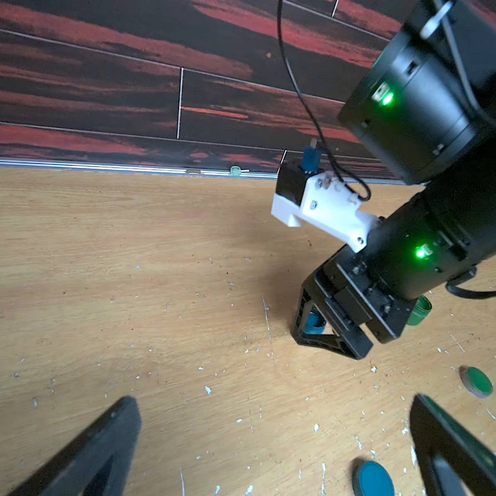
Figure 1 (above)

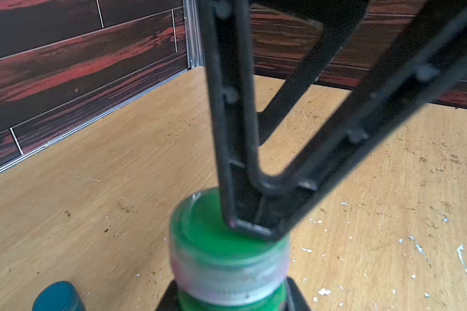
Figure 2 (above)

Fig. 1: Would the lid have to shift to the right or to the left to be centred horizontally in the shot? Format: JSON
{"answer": "left"}
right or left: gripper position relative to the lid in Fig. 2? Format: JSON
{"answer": "right"}
